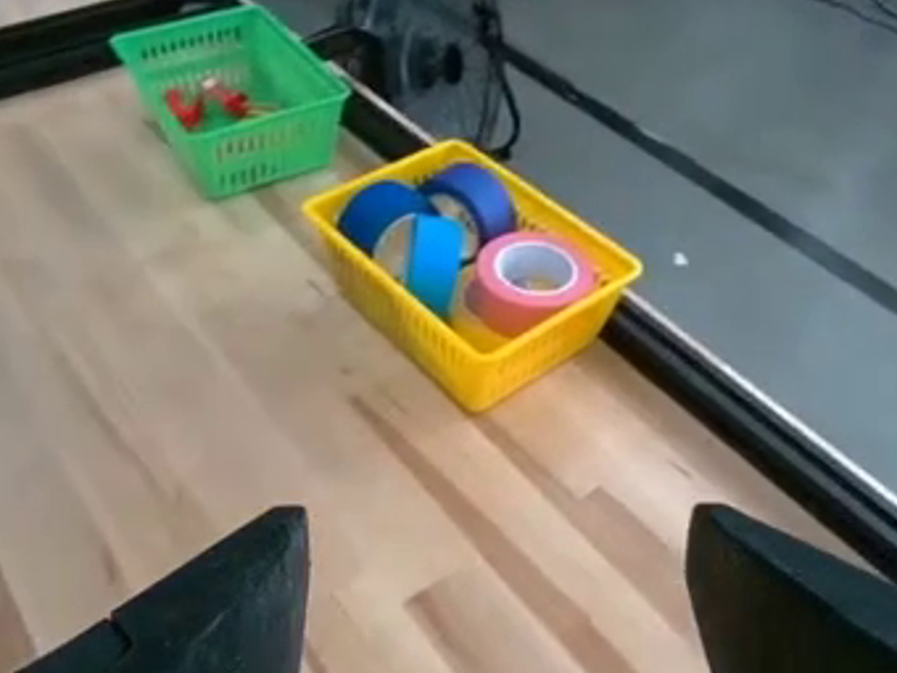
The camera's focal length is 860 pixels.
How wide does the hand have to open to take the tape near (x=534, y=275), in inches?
2.5 inches
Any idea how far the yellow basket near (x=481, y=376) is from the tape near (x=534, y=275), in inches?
3.1 inches
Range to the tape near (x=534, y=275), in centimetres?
45.4 centimetres
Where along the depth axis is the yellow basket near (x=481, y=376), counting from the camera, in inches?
16.0 inches
